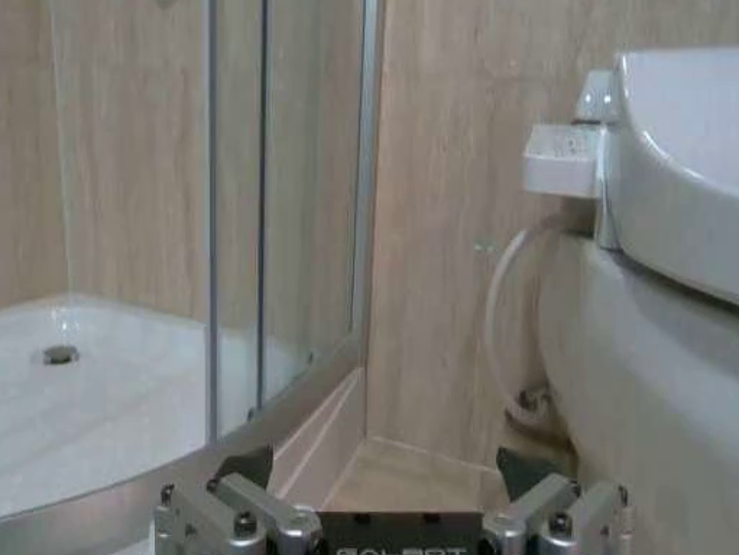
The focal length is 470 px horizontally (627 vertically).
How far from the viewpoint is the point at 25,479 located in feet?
2.175

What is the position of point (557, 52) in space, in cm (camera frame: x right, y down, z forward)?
(33.4, -29.9, 84.9)

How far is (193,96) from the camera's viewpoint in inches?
42.21

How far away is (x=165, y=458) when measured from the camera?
71.5 centimetres

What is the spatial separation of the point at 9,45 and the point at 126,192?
0.343 m

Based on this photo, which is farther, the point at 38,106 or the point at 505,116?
the point at 38,106

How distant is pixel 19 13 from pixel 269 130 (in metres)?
0.902

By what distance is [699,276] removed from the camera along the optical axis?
29.9 centimetres

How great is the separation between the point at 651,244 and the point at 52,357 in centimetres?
114.3

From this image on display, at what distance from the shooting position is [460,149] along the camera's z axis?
916 millimetres

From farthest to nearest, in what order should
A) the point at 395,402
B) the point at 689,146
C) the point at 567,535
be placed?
the point at 395,402 → the point at 689,146 → the point at 567,535

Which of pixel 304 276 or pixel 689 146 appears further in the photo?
pixel 304 276

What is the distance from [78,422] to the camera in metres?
0.805

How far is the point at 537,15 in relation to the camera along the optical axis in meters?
0.852

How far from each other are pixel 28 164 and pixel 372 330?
0.902 meters

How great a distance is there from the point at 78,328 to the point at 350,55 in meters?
0.826

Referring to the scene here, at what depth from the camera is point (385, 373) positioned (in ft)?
3.324

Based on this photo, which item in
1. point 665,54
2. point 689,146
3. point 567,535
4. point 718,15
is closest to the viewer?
point 567,535

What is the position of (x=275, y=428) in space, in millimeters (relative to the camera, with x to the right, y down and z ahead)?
(-139, 168, 685)

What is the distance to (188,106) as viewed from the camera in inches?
42.74

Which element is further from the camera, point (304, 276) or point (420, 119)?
point (420, 119)

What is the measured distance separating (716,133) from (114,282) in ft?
4.140

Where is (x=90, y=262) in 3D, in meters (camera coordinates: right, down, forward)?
(-0.740, -0.030, 1.225)
